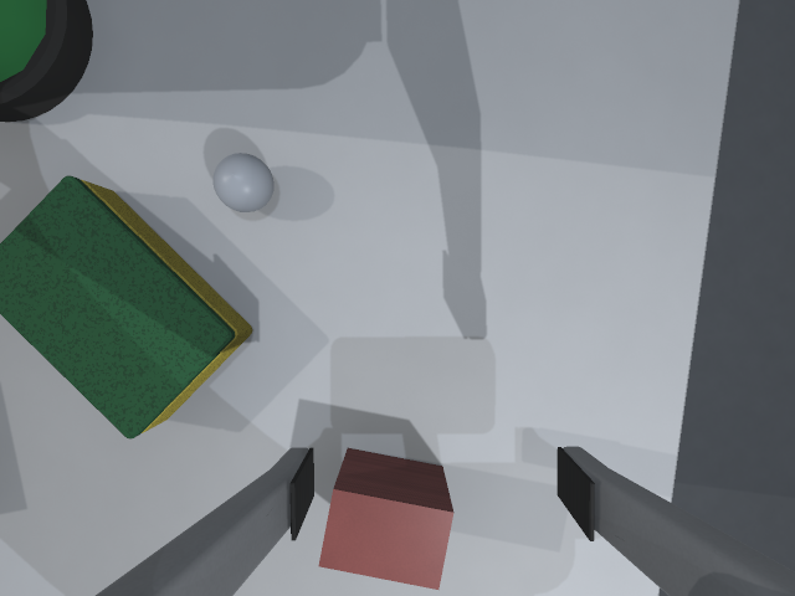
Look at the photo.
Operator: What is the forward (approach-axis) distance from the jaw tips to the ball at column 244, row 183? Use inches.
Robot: 1.9 in
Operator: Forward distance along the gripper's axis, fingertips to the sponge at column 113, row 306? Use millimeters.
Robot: 43 mm
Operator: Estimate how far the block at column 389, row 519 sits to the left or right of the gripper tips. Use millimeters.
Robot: left 17 mm
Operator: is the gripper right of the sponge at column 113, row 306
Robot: yep
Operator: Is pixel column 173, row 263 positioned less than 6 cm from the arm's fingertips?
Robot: nope
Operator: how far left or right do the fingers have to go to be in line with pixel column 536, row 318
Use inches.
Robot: right 2.2 in
